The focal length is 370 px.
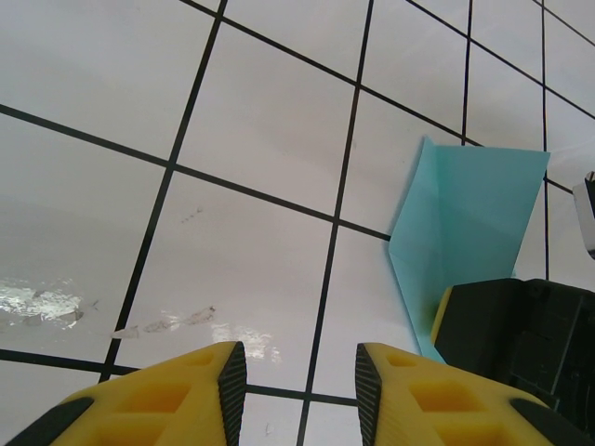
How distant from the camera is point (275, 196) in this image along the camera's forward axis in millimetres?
211

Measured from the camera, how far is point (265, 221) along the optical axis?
205mm

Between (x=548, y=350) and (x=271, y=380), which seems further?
(x=271, y=380)

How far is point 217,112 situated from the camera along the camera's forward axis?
206 millimetres

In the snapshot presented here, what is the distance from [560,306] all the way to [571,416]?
42 mm

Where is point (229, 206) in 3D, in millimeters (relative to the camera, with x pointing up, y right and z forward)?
(10, -36, 198)

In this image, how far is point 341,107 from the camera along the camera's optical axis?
0.798ft

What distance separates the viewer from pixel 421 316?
0.237 meters

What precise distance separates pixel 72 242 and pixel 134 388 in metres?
0.120

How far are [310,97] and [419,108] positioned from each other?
9.2cm

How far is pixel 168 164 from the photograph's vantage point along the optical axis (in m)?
0.189

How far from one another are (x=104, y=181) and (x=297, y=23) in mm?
161

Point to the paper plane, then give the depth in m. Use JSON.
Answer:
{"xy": [469, 218], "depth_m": 0.244}

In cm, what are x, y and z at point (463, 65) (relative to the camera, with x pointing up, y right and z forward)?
(13.4, 14.1, 30.6)

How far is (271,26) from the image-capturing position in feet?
0.765

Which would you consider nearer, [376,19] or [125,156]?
[125,156]

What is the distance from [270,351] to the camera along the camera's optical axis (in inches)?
7.54
